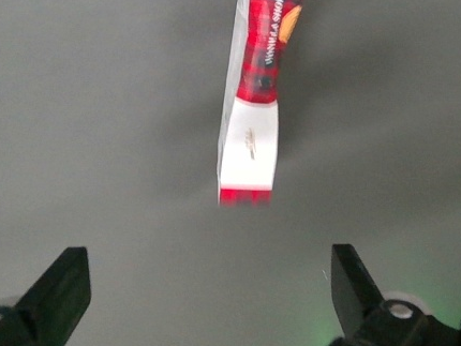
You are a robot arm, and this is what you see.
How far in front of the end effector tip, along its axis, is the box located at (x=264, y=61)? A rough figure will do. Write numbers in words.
one hundred thirty-two millimetres
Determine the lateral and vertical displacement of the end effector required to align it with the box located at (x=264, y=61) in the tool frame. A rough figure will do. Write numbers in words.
thirty-one millimetres right; sixty-eight millimetres up
